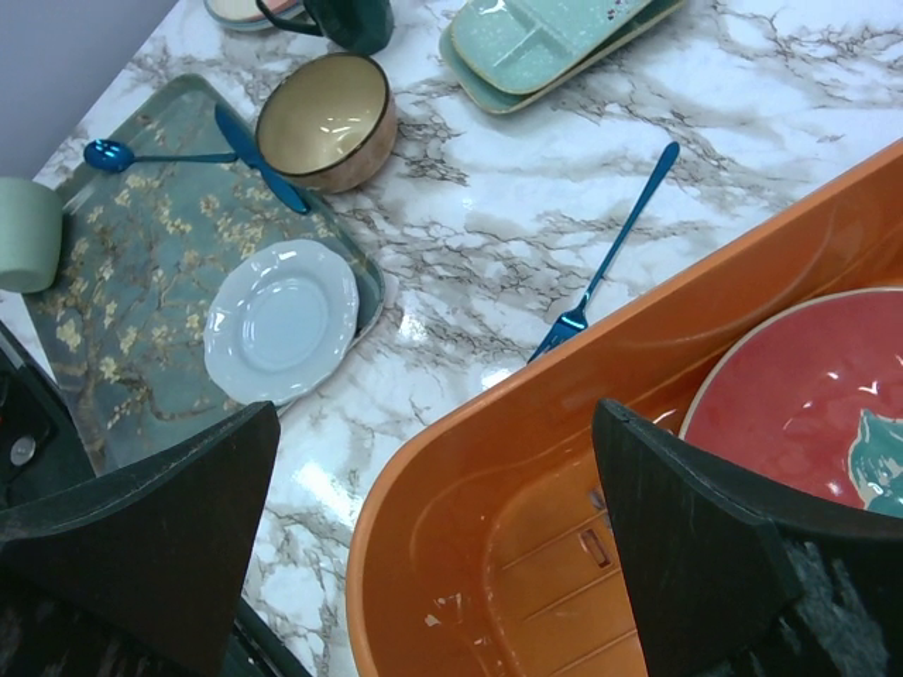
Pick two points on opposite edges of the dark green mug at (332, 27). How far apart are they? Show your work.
True size ≈ 11.9 cm
Edges: (277, 27), (392, 27)
Size in the image = 392 − 277 = 115 px
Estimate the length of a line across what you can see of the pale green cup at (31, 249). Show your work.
True size ≈ 12.2 cm
Edges: (31, 181), (31, 291)
Size in the image = 291 − 181 = 110 px
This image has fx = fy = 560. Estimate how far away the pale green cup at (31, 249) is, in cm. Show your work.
Distance from the camera = focal length × true size ÷ size in the image = 560 × 12.2 ÷ 110 = 62.1 cm
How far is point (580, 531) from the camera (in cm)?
34.1
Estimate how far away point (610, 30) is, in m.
0.440
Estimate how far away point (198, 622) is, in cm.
10.2
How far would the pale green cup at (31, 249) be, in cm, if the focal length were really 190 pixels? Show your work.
Distance from the camera = focal length × true size ÷ size in the image = 190 × 12.2 ÷ 110 = 21.1 cm
